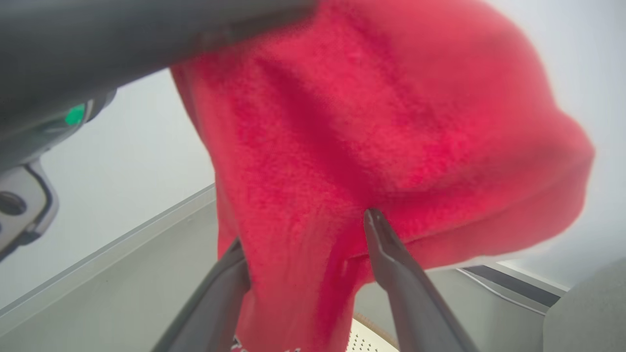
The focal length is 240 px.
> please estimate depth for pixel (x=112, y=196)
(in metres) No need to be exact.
0.62 metres.
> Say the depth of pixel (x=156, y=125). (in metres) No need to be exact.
Pixel (x=156, y=125) sits about 0.64 metres away.
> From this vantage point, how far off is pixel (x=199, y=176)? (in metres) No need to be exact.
Estimated at 0.80 metres.
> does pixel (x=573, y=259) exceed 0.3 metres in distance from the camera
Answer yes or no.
Yes.
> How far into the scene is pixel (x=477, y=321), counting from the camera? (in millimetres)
It's about 537 millimetres away.
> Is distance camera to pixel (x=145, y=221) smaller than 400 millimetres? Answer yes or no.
No.
